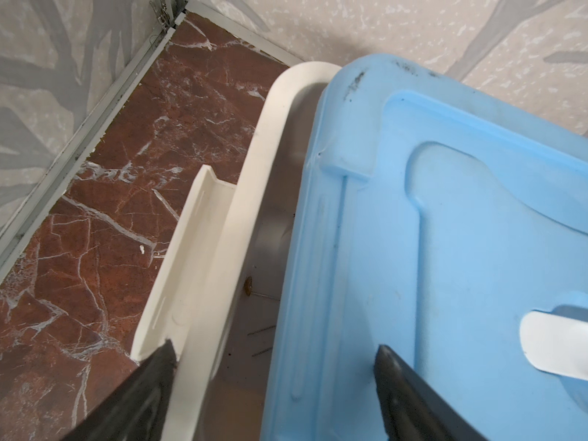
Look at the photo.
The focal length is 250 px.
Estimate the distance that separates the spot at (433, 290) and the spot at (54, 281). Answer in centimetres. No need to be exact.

31 cm.

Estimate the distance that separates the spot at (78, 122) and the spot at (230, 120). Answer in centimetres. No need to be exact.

20 cm.

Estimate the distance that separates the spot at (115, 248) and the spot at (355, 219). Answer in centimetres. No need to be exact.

25 cm.

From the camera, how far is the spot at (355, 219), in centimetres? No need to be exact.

11 cm.

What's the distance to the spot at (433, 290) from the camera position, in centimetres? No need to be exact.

12 cm.

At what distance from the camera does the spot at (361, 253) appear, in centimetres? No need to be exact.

11 cm.

